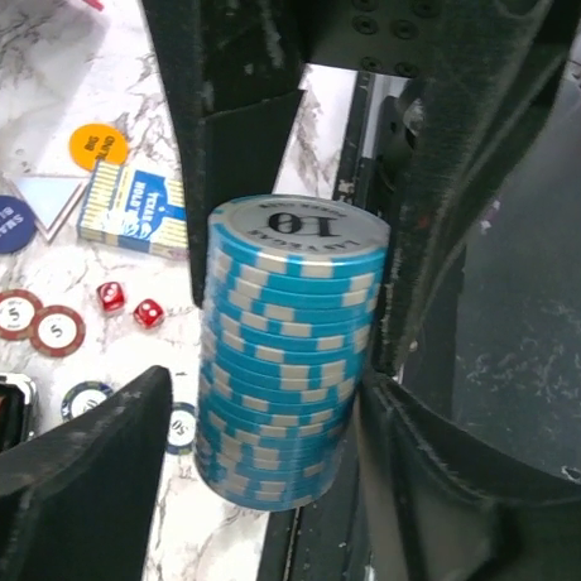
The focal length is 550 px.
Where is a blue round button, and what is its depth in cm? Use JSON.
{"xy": [1, 226], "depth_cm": 42.1}
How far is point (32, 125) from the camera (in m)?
0.466
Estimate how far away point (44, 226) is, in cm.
43.5
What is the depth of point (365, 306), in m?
0.112
